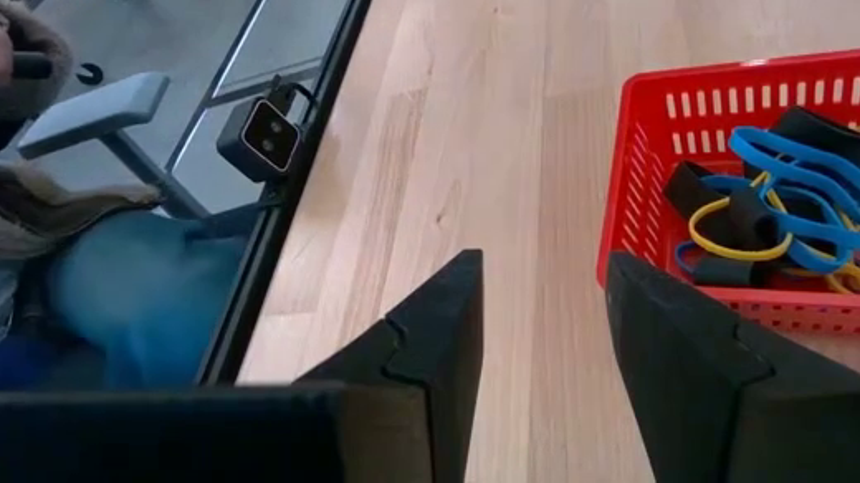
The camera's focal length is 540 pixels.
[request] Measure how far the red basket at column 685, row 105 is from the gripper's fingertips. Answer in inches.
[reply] 7.0
